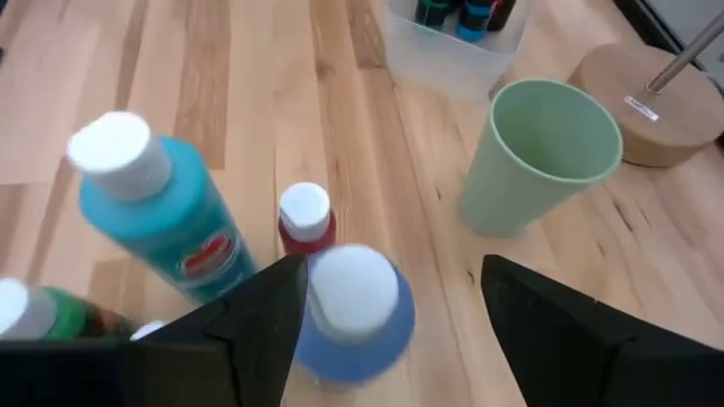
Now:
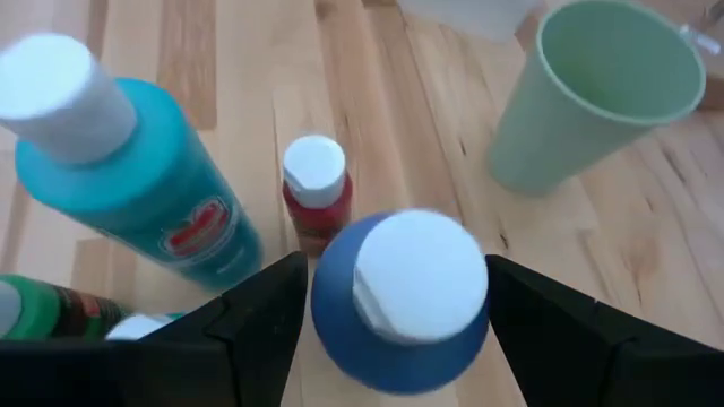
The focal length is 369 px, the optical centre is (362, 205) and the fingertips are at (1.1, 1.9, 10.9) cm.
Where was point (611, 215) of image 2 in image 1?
[567, 257]
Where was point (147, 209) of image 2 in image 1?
[172, 238]
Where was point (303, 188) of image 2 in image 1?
[295, 225]
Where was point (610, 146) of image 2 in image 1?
[554, 199]
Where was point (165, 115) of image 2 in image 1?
[192, 169]
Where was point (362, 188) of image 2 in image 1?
[347, 227]
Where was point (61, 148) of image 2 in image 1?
[119, 191]
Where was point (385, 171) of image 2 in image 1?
[369, 212]
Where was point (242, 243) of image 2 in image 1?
[241, 269]
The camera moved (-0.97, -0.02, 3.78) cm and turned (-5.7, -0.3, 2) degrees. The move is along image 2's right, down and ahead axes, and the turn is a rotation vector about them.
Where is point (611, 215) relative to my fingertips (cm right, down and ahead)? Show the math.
In image 1: (567, 257)
Lens distortion: small
Corrected for the turn = (567, 257) rotated by (5.7, 0.3, -2) degrees = (569, 213)
Disparity in x = 569 − 611 = -42 px
Pixels from centre = 569 − 362 = 207 px
Depth = (focal length × move right − pixels from centre × move ahead) ÷ disparity = (369 × (-0.97) − 207 × 3.78) ÷ (-42) = (-357.93 − 782.46) ÷ (-42) = -1140.39 ÷ (-42) = 27.2 cm
Right of the camera ≈ 18.6 cm
Down from the camera ≈ 0.7 cm
From the fingertips = (right, down, depth) − fingertips = (18.6, 0.7, 27.2) − (1.1, 1.9, 10.9) = (17.5, -1.2, 16.3) cm
Between the fingers? no
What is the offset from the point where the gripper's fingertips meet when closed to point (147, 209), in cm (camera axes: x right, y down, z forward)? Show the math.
In image 1: (172, 238)
Lens distortion: small
Corrected for the turn = (172, 238) rotated by (5.7, 0.3, -2) degrees = (176, 208)
Disparity in x = 176 − 147 = 29 px
Pixels from centre = 176 − 362 = -186 px
Depth = (focal length × move right − pixels from centre × move ahead) ÷ disparity = (369 × (-0.97) − (-186) × 3.78) ÷ 29 = (-357.93 − (-703.08)) ÷ 29 = 345.15 ÷ 29 = 11.9 cm
Right of the camera = (x − centre x) × depth ÷ focal length = (147 − 362) × 11.9 ÷ 369 = -6.9 cm
Down from the camera = (y − centre y) × depth ÷ focal length = (209 − 205) × 11.9 ÷ 369 = 0.1 cm
From the fingertips = (right, down, depth) − fingertips = (-6.9, 0.1, 11.9) − (1.1, 1.9, 10.9) = (-8.0, -1.8, 1.0) cm
Between the fingers? no
